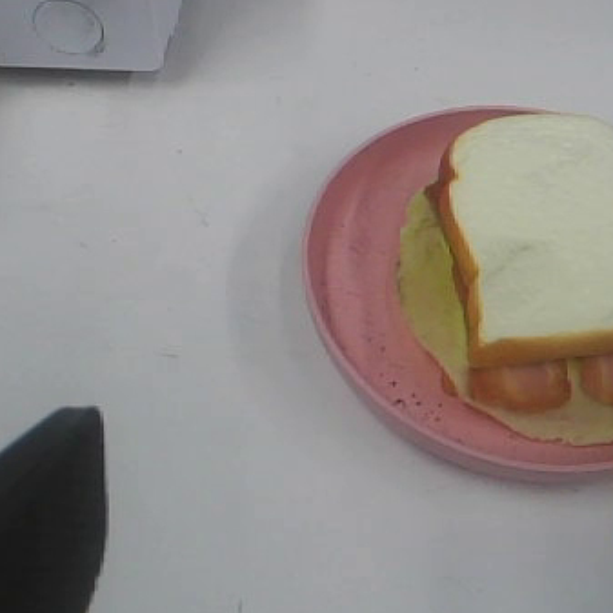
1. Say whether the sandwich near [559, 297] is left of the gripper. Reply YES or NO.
NO.
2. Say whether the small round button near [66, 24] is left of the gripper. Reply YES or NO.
YES.
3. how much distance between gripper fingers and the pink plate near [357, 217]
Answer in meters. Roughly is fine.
Approximately 0.34 m.
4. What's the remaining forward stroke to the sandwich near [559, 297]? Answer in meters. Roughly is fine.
Approximately 0.24 m.
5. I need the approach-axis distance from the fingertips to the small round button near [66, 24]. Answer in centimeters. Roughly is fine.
Approximately 40 cm.
